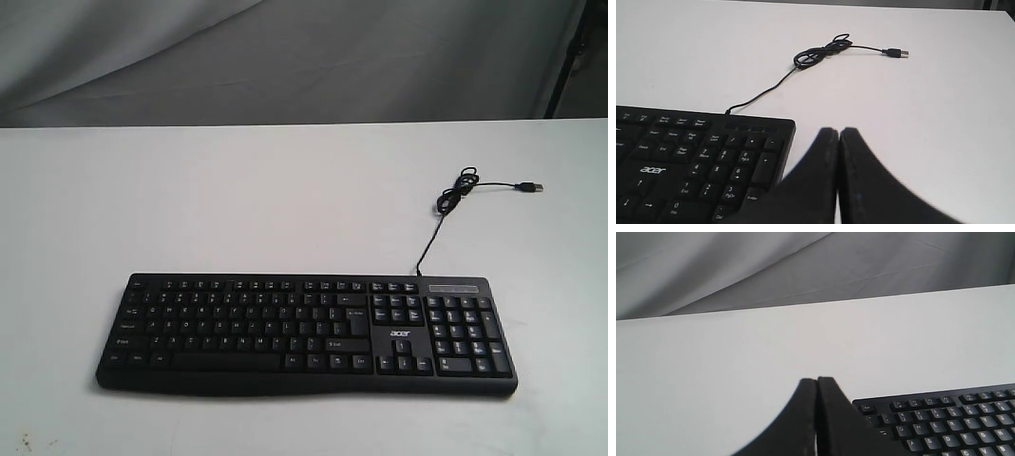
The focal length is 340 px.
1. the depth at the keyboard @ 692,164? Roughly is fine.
The depth is 304 millimetres.
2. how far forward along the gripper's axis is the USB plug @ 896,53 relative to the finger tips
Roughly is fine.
About 404 millimetres.
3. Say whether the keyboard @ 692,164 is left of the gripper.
yes
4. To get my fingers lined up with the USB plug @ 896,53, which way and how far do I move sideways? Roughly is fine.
Roughly 101 millimetres to the right for the USB plug @ 896,53.
